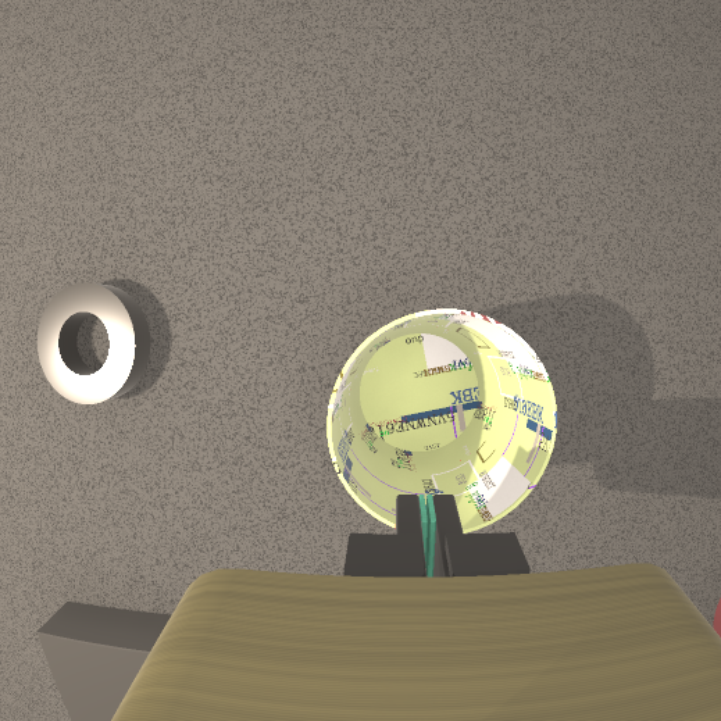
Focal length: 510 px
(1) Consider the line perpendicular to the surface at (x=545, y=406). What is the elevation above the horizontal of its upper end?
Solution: 2 degrees
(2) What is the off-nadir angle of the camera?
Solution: 4 degrees
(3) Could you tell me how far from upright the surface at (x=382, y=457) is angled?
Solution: 9 degrees
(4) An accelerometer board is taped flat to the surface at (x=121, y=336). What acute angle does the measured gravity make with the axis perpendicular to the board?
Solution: 0 degrees
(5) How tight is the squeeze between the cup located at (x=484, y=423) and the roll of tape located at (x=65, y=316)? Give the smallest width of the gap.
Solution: 0.106 m
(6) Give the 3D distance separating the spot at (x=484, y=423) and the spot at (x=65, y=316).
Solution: 0.214 m
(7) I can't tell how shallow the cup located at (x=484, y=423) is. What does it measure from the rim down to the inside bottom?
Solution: 0.081 m
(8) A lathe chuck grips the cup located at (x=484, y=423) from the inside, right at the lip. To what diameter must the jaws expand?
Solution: 0.074 m
